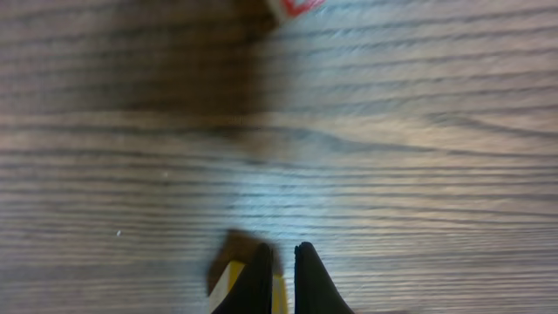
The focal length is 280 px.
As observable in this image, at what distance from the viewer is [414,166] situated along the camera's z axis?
0.398ft

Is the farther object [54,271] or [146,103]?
[54,271]

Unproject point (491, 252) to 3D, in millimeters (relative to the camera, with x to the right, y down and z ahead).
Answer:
(111, 50, 147)

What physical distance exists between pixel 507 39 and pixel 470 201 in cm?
7.1

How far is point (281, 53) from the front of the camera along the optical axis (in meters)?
0.10

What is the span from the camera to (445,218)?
13.5 centimetres

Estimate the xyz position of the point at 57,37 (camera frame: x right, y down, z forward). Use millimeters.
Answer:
(-72, -39, 91)

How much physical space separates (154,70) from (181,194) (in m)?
0.05

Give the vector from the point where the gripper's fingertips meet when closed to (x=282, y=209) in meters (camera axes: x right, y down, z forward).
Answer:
(0.002, -0.011, 0.030)

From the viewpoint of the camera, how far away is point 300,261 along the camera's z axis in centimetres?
7.9

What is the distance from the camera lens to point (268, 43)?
0.10 metres

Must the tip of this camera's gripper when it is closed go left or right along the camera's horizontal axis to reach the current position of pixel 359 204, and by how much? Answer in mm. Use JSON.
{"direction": "right", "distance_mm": 37}

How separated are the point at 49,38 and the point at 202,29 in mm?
49

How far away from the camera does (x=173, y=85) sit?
0.10 m

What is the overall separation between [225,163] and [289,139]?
1.09 inches

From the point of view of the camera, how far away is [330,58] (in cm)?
10.0

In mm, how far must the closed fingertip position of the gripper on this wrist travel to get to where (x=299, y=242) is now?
41

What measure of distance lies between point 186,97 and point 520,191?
15.4 cm

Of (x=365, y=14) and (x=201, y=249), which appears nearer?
(x=365, y=14)

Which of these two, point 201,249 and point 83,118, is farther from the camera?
point 201,249

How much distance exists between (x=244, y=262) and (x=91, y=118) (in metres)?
0.09

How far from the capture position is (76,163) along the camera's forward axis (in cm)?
10.9

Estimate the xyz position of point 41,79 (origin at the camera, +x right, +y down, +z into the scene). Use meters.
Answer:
(-0.081, -0.027, 0.096)

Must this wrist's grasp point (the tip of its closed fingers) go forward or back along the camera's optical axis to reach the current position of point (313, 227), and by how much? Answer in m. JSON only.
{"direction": "forward", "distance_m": 0.036}

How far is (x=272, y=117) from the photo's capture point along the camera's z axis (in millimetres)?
107
